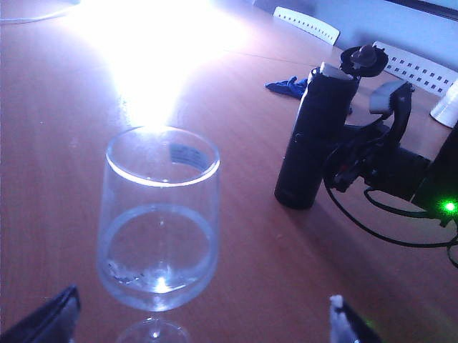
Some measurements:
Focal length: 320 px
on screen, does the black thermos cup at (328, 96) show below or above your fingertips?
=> above
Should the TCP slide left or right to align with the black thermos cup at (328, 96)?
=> right
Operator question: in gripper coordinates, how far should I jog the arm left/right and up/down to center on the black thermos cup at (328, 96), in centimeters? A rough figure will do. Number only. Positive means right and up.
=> (12, -3)
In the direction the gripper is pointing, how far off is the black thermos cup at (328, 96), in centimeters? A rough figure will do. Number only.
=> 32
